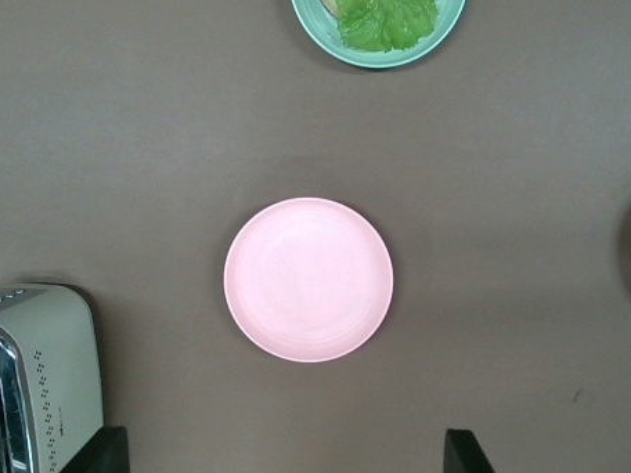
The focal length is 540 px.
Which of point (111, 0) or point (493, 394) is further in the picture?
point (493, 394)

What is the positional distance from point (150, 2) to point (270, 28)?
13.9cm

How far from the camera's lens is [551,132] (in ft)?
2.077

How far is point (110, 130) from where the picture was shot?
0.637m

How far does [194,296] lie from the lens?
26.07 inches

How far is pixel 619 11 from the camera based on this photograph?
61.6 centimetres

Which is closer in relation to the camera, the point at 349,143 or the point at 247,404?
the point at 349,143

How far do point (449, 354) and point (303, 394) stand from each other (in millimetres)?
191

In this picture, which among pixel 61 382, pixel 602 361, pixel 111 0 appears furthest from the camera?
pixel 602 361

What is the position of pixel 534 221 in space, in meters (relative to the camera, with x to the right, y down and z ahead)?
(0.265, -0.017, 0.646)

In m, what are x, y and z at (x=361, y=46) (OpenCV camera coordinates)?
(0.052, -0.213, 0.610)

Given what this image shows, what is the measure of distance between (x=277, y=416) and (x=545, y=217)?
416 mm

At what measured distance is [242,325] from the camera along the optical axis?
645 millimetres

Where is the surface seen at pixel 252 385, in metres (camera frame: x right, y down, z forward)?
(-0.080, 0.190, 0.676)

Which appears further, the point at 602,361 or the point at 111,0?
the point at 602,361

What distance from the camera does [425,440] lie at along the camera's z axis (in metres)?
0.683

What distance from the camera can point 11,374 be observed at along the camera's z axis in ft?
1.616

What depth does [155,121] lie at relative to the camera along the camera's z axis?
635 millimetres

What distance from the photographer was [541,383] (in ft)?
2.205

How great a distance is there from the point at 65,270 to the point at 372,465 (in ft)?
1.516

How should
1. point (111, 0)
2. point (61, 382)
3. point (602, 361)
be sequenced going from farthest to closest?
point (602, 361)
point (111, 0)
point (61, 382)

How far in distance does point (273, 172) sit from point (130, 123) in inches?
6.93

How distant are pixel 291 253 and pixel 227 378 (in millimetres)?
181
